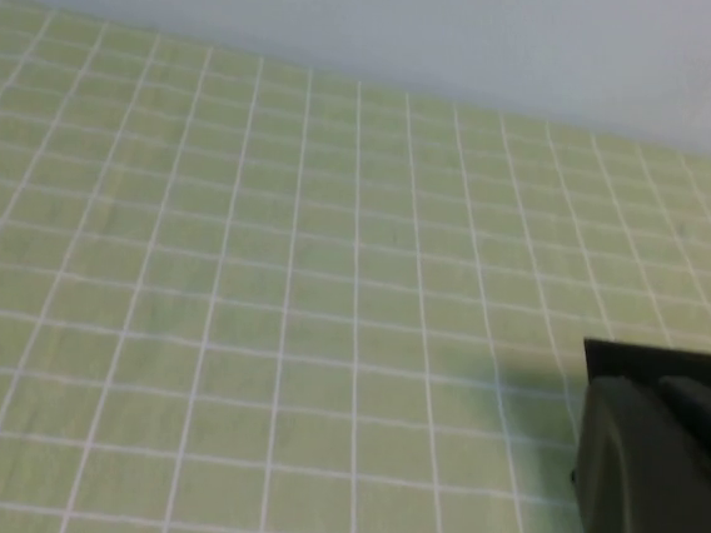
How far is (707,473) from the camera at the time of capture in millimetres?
84

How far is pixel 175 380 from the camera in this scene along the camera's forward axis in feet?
1.485

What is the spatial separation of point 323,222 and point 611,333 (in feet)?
0.771

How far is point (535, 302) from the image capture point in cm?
57.8

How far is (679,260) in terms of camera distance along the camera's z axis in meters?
0.661

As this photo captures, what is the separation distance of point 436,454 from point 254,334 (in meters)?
0.139

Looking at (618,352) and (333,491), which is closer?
(333,491)

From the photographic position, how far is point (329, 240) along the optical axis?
1.892ft

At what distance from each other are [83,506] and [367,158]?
0.387m

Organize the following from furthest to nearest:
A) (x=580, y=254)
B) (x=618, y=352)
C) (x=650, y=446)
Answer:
(x=580, y=254) → (x=618, y=352) → (x=650, y=446)

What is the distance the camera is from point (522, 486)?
0.452 metres

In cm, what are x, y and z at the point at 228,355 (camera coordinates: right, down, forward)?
(-8.0, 5.6, 47.5)

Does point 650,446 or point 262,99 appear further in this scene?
point 262,99

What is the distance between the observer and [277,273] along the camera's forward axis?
21.19 inches

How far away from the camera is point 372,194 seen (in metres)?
0.632

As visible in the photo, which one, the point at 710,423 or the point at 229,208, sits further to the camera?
the point at 229,208

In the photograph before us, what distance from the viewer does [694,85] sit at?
74.7cm

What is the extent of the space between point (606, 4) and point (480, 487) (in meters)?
0.469

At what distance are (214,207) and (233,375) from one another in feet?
0.529

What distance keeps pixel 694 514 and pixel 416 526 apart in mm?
362

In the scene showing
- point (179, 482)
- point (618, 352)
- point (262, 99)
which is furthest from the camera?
point (262, 99)

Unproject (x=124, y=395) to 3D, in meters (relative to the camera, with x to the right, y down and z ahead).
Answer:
(-0.133, 0.075, 0.438)

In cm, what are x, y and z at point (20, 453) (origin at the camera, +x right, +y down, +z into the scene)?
(-17.5, 9.8, 39.8)
